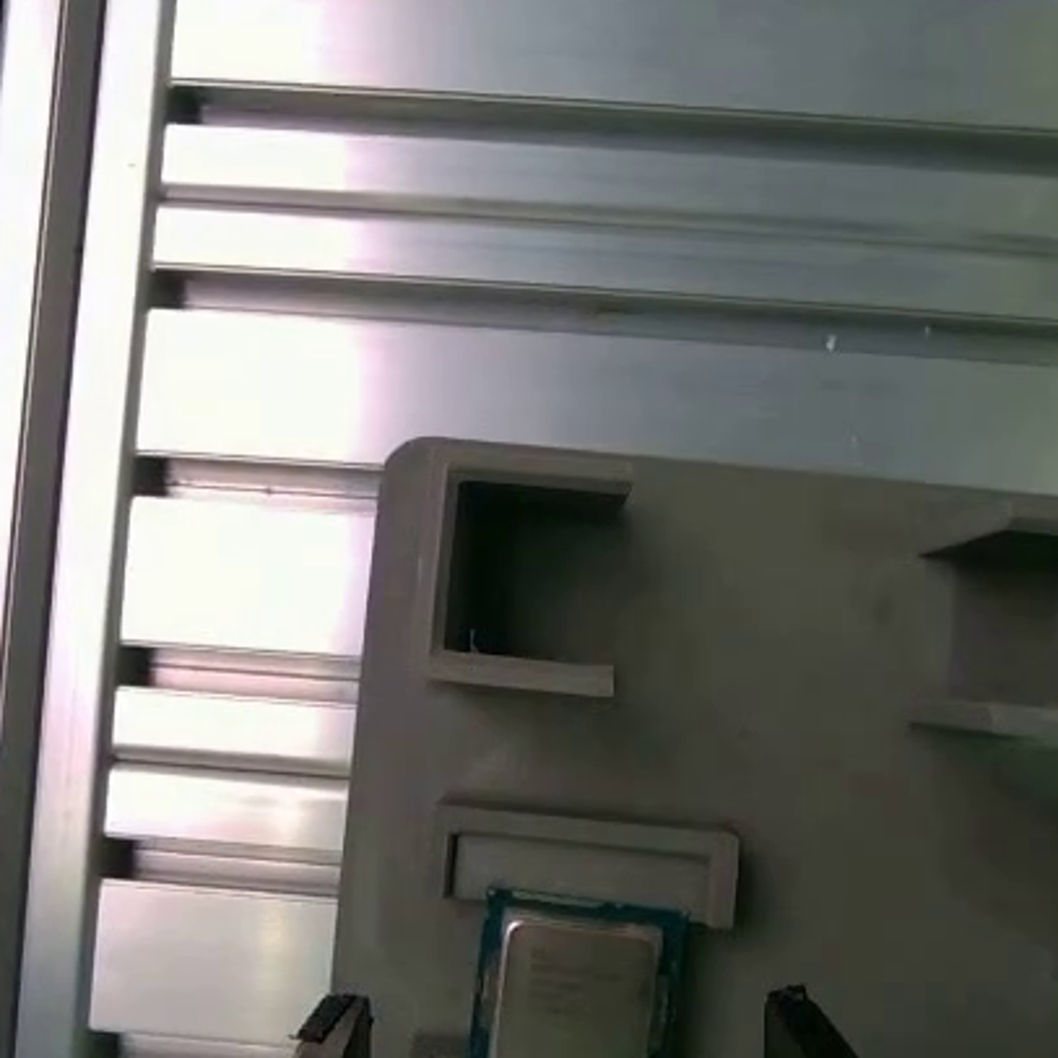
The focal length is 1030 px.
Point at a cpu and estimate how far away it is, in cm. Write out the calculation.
Position in the image: (575, 1002)
Edges: (473, 986), (677, 1011)
Size in pixels = √((677 - 473)² + (1011 - 986)²) = 206 px
True size ≈ 3.8 cm
Depth = focal length · true size / size in pixels = 1030 · 3.8 / 206 = 19.0 cm
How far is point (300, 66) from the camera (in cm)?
21.6
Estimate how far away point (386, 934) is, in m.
0.203
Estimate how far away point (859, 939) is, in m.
0.200
